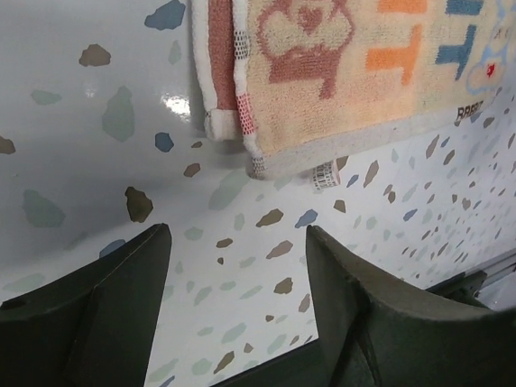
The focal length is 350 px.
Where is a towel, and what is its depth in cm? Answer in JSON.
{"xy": [212, 25], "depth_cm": 13.5}
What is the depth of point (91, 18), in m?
0.114
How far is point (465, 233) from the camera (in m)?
0.425
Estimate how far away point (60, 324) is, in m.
0.064
